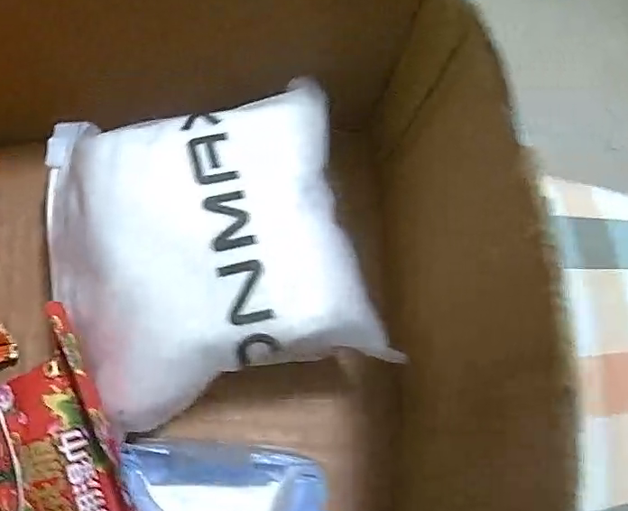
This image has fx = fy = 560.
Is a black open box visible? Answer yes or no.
No.
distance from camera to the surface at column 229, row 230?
~16.8 centimeters.
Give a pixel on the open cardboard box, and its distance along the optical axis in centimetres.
column 479, row 161, 15.9 centimeters
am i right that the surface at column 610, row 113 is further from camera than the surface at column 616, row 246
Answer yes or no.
Yes.
